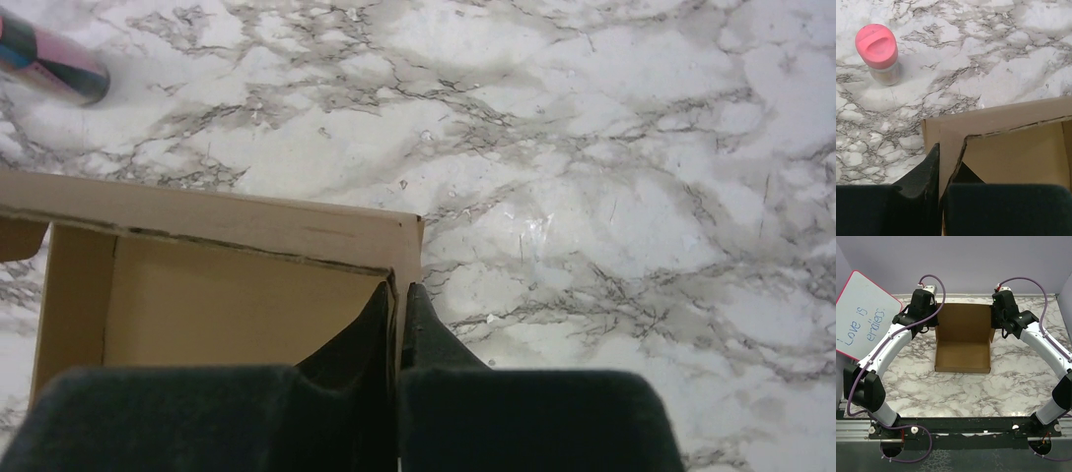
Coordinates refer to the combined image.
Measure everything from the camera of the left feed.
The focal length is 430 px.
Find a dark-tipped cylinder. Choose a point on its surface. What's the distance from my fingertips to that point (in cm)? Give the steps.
Where the fingertips would meet: pixel (405, 292), depth ≈ 14.9 cm
Dark-tipped cylinder: pixel (45, 61), depth ≈ 30.1 cm
Forward = object depth - fingertip depth = 30.1 - 14.9 = 15.2 cm
Right of the fingertips ≈ -26.2 cm
Down from the fingertips ≈ -14.5 cm
Straight-line distance = √(forward² + right² + down²) = √(15.2² + (-26.2)² + (-14.5)²) = 33.6 cm
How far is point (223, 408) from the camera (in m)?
0.031
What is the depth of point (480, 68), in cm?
35.8
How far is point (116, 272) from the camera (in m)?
0.315
